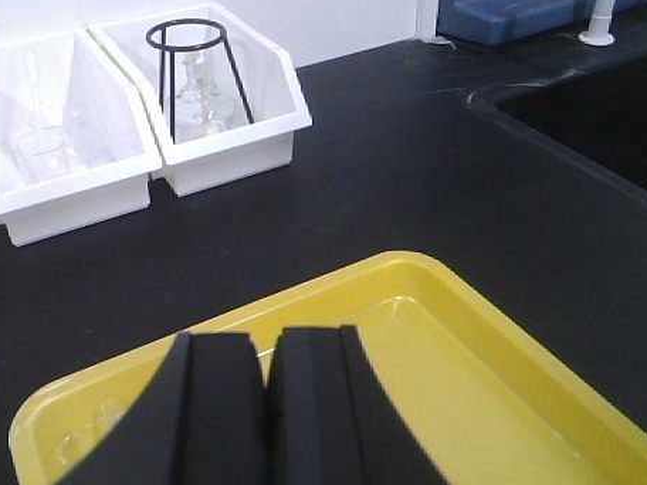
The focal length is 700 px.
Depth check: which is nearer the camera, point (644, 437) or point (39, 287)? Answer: Point (644, 437) is nearer.
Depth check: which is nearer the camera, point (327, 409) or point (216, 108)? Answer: Point (327, 409) is nearer.
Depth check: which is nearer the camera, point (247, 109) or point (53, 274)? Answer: Point (53, 274) is nearer.
